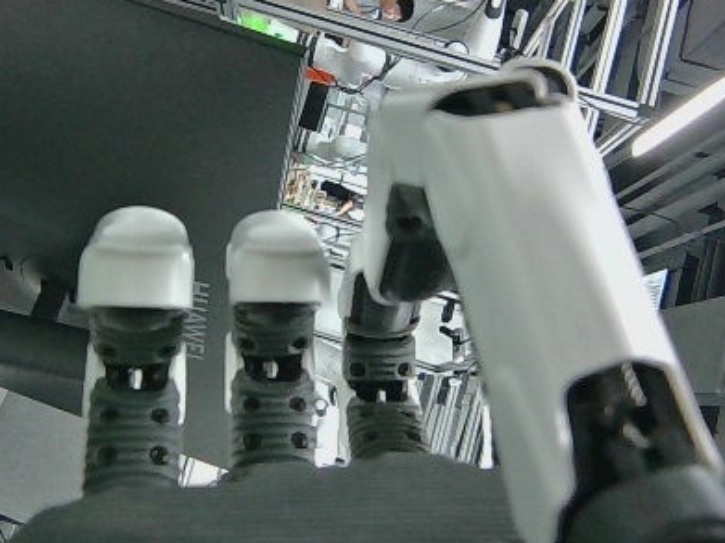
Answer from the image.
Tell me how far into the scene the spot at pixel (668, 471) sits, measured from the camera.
3.6 inches

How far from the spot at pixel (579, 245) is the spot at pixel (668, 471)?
1.1 inches

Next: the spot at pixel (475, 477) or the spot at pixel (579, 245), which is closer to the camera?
The spot at pixel (579, 245)

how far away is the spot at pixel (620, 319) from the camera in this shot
3.9 inches

